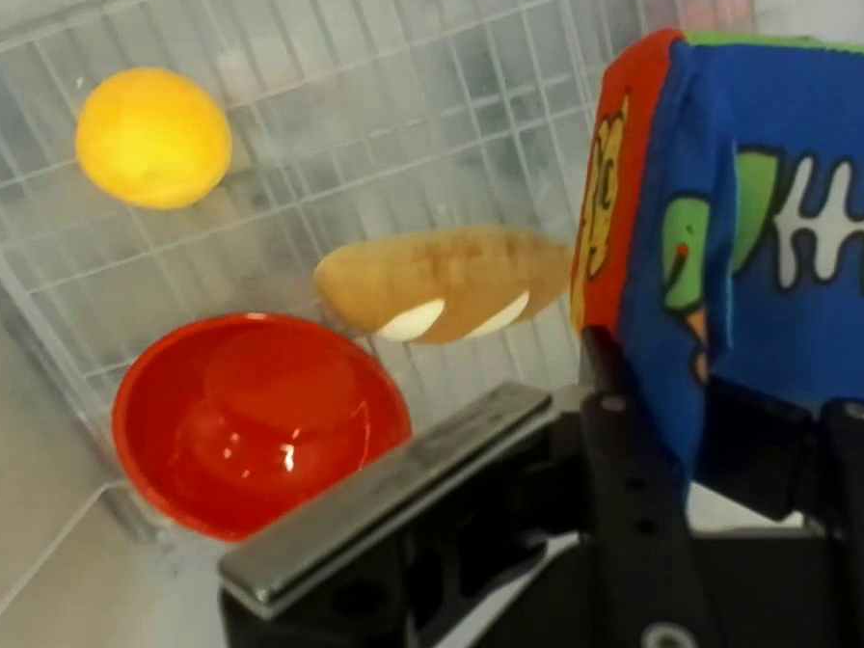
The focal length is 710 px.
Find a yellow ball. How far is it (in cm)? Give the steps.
Location: (152, 138)
Edge pixels: (125, 203), (183, 77)
Size in the image = sqrt((183 - 125)^2 + (203 - 77)^2) = 139 px
Actual size: about 6.4 cm
Distance from the camera = focal length * actual size / size in the image = 710 * 6.4 / 139 = 32.7 cm
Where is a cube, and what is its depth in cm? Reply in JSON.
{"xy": [850, 224], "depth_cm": 13.5}
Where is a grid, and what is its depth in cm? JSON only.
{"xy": [330, 152], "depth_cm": 38.1}
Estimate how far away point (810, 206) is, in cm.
13.5
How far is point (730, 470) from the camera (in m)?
0.136
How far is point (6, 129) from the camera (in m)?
0.359
